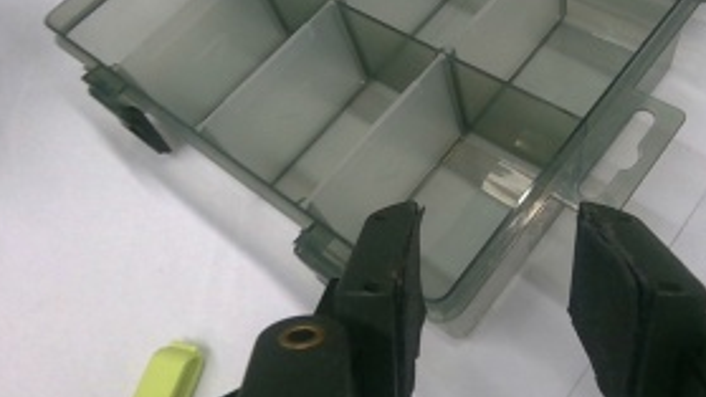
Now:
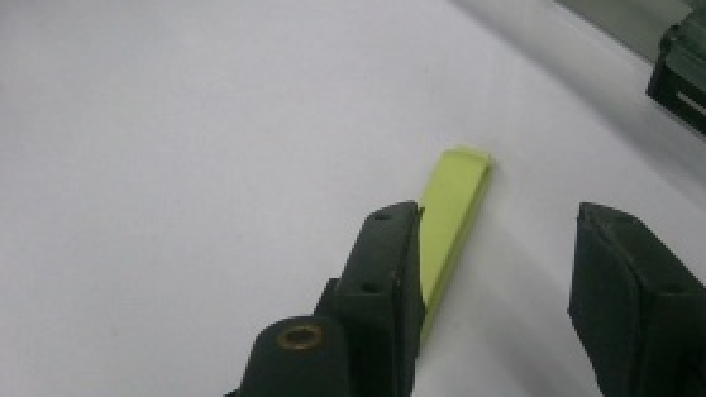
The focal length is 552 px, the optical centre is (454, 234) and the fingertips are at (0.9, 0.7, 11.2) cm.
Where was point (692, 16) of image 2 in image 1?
[310, 231]
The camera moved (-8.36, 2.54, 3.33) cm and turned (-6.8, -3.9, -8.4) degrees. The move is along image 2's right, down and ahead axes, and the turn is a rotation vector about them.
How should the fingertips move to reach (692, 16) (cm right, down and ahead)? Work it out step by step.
Match in image 1: (310, 231)
Lens distortion: small
Without the rotation = (310, 231) rotated by (6.8, 3.9, 8.4) degrees = (355, 148)
Disparity in x = 355 − 692 = -337 px
Pixels from centre = 355 − 454 = -99 px
Depth = (focal length × move right − pixels from centre × move ahead) / disparity = (552 × (-8.36) − (-99) × 3.33) / (-337) = (-4614.72 − (-329.67)) / (-337) = -4285.05 / (-337) = 12.7 cm
Right of the camera = (x − centre x) × depth / focal length = (692 − 454) × 12.7 / 552 = 5.5 cm
Down from the camera = (y − centre y) × depth / focal length = (16 − 234) × 12.7 / 552 = -5.0 cm
From the fingertips = (right, down, depth) − fingertips = (5.5, -5.0, 12.7) − (0.9, 0.7, 11.2) = (4.6, -5.7, 1.5) cm
Would closing now pinch that exact spot? no
